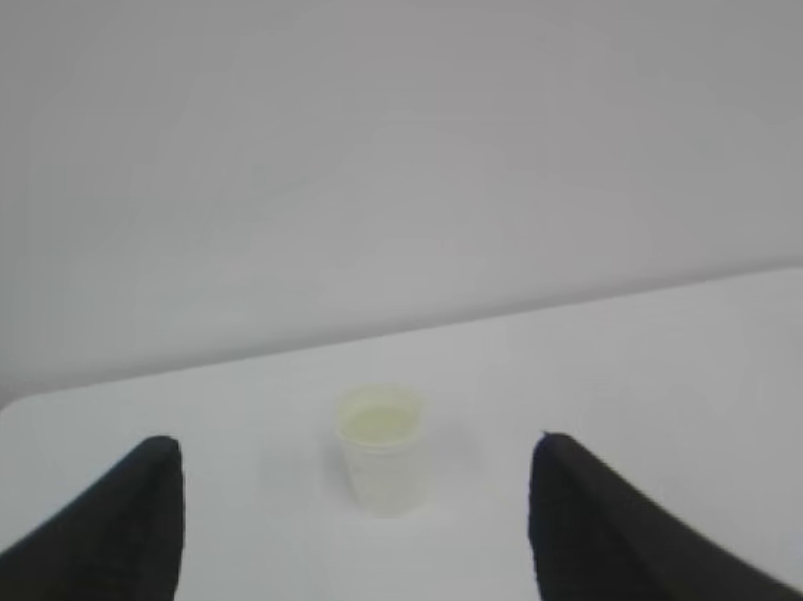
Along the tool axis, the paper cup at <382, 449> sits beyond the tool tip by 12 inches.
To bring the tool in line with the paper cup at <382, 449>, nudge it right.
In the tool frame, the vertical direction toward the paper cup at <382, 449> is down.
